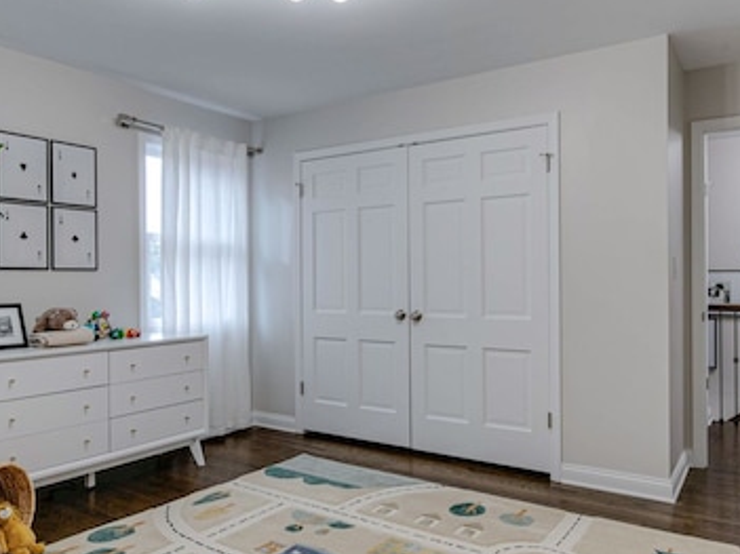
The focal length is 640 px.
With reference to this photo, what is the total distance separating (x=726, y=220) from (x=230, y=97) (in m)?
4.74

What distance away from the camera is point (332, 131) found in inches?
185

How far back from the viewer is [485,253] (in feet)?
13.3

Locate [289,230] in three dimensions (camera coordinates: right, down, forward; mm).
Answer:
(-630, -359, 4896)

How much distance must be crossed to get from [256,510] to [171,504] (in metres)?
0.46

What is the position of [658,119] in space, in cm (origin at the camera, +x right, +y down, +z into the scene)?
(151, -83, 348)

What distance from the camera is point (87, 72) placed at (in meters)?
3.87

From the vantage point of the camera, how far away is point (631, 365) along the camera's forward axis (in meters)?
3.56

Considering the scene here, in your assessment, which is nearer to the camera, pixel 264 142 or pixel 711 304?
pixel 264 142

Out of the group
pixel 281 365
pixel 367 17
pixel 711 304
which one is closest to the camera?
pixel 367 17

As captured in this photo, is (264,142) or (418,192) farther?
(264,142)

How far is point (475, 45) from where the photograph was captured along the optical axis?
356 centimetres

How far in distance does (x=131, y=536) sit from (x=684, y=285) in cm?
341

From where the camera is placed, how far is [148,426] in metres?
3.62

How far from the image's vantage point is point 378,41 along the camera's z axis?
345 centimetres

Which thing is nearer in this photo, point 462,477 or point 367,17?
point 367,17

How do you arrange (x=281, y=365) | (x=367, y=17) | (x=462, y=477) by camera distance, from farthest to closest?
(x=281, y=365) → (x=462, y=477) → (x=367, y=17)

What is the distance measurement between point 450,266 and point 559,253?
706 mm

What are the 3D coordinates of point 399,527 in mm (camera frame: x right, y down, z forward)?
(131, 1172, 2971)

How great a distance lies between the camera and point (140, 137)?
13.8 ft

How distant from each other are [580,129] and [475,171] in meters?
0.67

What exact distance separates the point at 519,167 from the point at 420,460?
1.96 meters

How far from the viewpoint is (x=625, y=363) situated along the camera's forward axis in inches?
141
